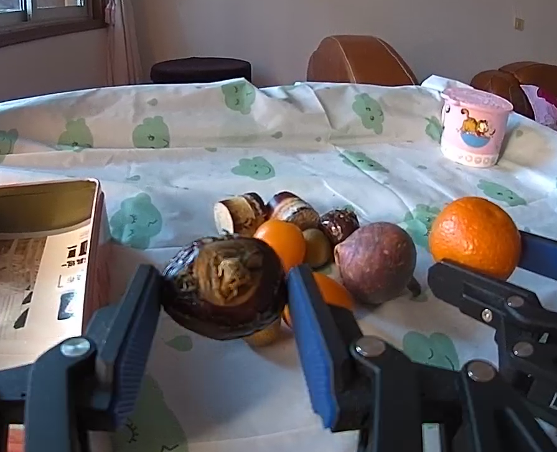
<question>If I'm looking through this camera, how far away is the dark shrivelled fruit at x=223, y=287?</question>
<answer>It's 10.9 centimeters away.</answer>
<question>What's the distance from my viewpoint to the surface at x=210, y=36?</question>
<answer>Close to 228.1 centimeters.</answer>
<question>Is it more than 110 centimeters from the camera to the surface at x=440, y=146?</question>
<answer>no</answer>
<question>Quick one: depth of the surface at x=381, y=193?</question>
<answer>34.4 centimeters or so.</answer>
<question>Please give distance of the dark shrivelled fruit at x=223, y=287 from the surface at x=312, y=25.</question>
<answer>251.7 centimeters</answer>
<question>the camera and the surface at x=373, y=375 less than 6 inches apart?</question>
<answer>yes</answer>
